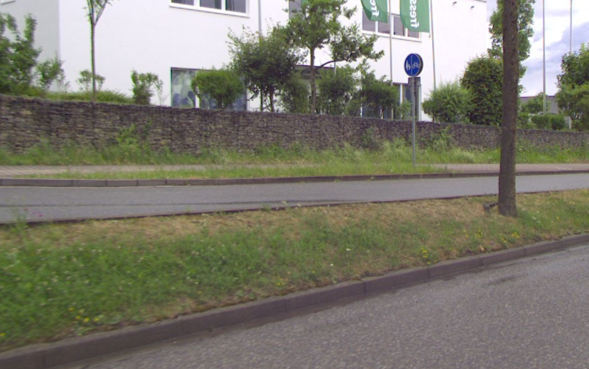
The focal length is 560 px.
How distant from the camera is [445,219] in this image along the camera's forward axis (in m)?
7.69

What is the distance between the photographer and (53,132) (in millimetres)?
13751

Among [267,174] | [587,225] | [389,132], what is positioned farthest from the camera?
[389,132]

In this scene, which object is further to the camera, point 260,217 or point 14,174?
point 14,174

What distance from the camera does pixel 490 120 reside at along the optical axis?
78.4 ft

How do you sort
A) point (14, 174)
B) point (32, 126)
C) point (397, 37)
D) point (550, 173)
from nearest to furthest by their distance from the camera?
point (14, 174)
point (32, 126)
point (550, 173)
point (397, 37)

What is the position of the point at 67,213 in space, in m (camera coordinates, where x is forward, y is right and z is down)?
(6.42, -2.47, 0.30)

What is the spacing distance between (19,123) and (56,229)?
9065 millimetres

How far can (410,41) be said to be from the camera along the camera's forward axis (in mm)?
32825

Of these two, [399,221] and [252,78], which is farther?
[252,78]

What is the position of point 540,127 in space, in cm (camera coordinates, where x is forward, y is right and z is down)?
(2493, 1143, -255)

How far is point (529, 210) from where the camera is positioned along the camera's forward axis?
28.5 ft

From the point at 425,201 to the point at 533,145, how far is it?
17.9 metres

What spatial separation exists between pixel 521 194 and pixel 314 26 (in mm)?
10033

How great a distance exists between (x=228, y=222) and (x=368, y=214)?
202 cm

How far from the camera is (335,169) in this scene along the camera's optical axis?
12730mm

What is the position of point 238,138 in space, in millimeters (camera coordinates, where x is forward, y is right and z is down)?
(16478, -1610, -1291)

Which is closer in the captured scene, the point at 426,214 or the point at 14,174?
the point at 426,214

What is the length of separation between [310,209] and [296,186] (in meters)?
3.47

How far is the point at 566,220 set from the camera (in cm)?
887

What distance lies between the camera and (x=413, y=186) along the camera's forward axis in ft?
37.2

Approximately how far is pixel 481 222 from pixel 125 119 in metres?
9.90

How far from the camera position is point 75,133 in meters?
13.9
